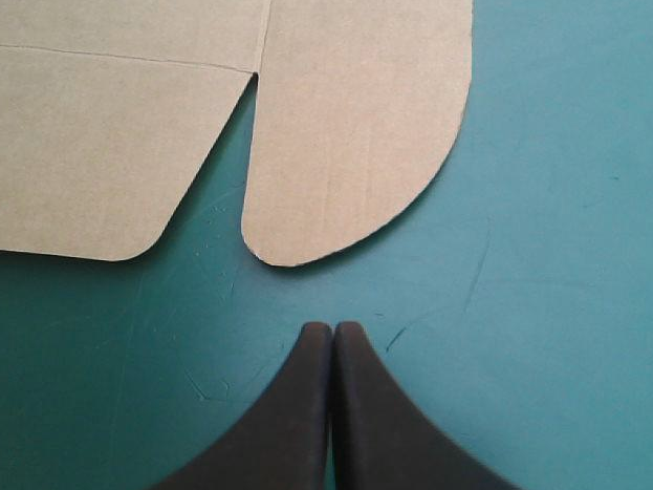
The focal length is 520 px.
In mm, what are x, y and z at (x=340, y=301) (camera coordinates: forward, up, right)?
(204, -22, 5)

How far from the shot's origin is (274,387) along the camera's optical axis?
0.294ft

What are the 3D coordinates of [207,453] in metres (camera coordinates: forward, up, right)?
(0.070, -0.028, -0.016)

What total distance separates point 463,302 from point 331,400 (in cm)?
11.1

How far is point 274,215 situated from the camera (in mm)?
217

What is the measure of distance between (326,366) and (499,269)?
0.127 meters

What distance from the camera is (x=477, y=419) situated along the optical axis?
0.188 metres

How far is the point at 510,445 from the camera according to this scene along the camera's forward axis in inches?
7.34

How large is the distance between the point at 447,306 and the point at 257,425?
0.136 metres

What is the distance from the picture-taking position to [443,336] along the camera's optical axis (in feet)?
0.661

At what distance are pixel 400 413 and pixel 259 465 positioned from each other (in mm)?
25

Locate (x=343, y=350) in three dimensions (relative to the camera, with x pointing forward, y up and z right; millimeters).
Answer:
(103, -21, 3)

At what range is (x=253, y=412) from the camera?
0.082 meters

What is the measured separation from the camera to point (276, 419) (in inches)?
3.13

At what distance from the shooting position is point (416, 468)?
0.067 m

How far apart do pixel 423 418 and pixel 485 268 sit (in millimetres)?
133

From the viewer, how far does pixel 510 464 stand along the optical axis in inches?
7.23
